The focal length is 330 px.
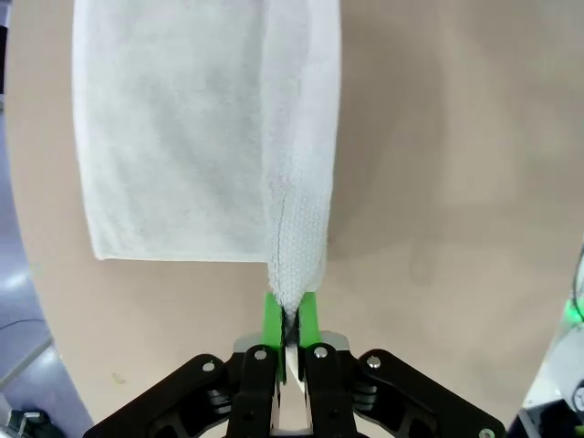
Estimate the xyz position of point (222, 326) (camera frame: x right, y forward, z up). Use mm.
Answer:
(-64, 290, -93)

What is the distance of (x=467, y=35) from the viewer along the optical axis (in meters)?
0.193

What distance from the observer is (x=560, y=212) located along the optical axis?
0.221m

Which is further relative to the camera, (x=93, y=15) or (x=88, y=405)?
(x=88, y=405)

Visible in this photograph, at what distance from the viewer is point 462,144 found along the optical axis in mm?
219

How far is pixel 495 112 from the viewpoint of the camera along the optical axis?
0.681 feet

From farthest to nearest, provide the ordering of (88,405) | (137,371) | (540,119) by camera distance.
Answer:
(88,405) > (137,371) > (540,119)

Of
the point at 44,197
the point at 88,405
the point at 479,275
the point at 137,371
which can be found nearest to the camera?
the point at 479,275

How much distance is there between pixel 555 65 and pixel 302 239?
256 millimetres

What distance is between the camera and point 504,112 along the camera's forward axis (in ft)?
0.677

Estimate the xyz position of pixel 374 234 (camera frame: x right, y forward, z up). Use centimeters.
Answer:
(6.3, 24.8, -0.8)

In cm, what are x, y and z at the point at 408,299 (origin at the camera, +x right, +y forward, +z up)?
(9.8, 26.1, -6.3)

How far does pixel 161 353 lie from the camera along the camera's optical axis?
312 mm

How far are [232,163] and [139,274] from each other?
0.140 m

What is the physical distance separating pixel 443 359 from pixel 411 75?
253 millimetres

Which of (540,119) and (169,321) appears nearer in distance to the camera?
(540,119)

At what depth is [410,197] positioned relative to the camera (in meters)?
0.236

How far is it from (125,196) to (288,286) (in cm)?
19.5

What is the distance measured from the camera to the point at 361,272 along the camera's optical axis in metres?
0.258

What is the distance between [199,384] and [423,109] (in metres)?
0.219

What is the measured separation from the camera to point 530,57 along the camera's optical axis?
0.188 metres

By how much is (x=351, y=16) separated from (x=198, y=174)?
0.165 metres

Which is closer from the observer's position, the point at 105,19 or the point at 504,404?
the point at 105,19
